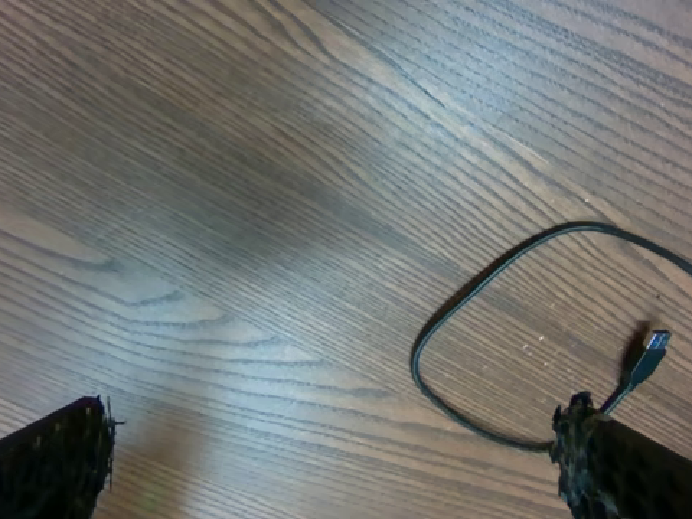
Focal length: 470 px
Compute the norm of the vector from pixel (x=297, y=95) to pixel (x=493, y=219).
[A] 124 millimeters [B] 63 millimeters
A
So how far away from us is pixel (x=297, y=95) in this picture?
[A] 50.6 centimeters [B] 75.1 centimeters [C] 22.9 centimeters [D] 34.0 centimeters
C
